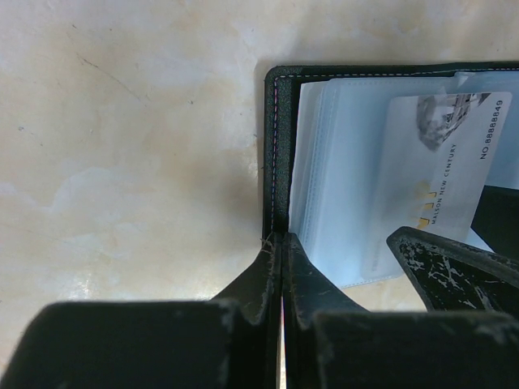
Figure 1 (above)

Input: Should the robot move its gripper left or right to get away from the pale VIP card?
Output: left
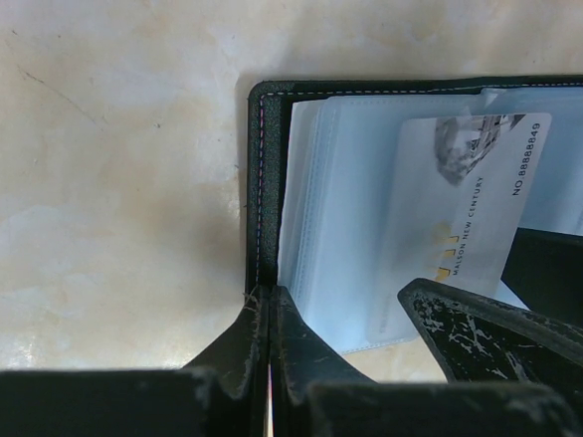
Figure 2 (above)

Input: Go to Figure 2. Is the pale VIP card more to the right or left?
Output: right
